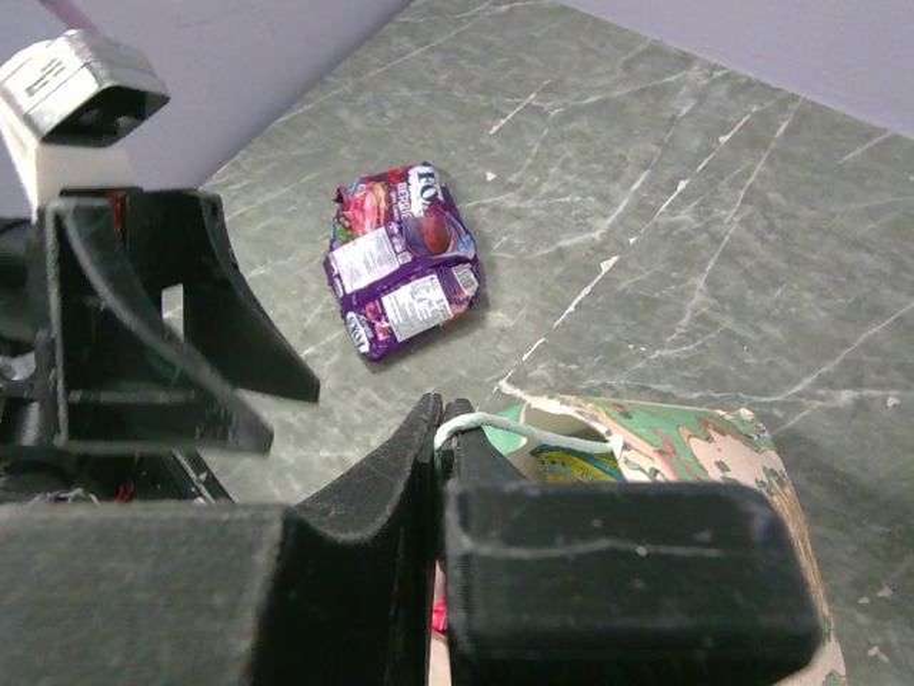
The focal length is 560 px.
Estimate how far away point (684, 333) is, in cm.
51.1
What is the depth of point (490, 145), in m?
0.658
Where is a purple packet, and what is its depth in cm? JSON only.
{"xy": [402, 263], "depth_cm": 56.5}
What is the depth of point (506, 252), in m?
0.591
